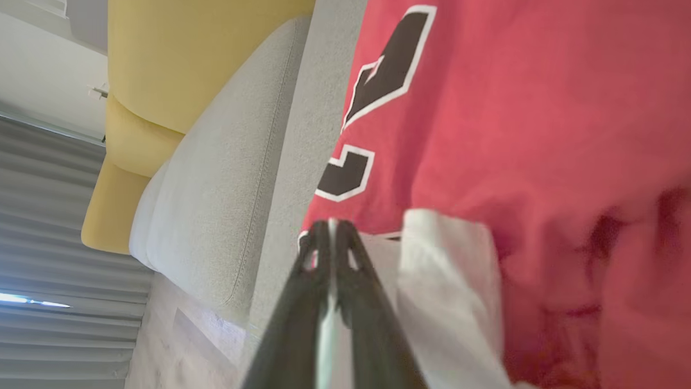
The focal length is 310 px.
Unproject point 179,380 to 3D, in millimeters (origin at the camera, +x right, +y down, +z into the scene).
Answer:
(-835, 940, 1497)

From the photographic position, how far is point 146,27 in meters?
0.736

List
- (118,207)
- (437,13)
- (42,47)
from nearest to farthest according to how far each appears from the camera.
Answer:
(437,13) < (42,47) < (118,207)

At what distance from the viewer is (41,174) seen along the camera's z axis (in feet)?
8.264

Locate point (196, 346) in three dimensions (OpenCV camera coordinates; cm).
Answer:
(-71.7, 73.3, 144.8)

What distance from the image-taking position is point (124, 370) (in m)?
2.726

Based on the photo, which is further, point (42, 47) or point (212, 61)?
point (42, 47)

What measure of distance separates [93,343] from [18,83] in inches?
87.09

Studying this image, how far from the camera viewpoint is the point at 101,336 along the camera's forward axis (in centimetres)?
265.2

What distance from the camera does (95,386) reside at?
2573 millimetres

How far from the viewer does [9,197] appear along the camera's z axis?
2370mm

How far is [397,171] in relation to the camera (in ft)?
0.396

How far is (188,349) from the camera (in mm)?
1522

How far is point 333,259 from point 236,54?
0.812 m

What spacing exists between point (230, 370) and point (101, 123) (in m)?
2.146

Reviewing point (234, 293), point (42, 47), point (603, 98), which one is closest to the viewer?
point (603, 98)

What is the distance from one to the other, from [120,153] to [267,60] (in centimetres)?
173.4

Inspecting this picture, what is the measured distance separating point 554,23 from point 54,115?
3150 mm

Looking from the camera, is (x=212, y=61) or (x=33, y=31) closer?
(x=212, y=61)

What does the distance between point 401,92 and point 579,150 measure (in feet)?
0.203

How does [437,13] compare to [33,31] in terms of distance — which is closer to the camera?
[437,13]

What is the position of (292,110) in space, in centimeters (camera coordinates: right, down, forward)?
(-5.9, -9.2, 34.6)

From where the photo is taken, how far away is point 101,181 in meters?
2.145
